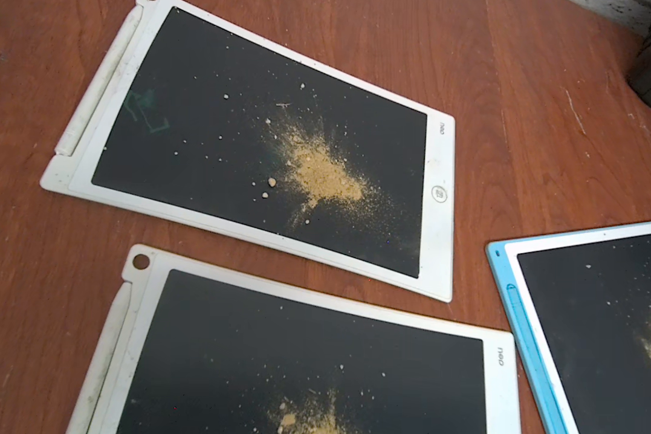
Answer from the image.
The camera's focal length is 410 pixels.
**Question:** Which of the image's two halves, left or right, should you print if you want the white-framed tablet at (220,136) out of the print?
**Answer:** right

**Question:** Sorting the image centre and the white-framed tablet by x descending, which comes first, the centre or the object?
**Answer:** the centre

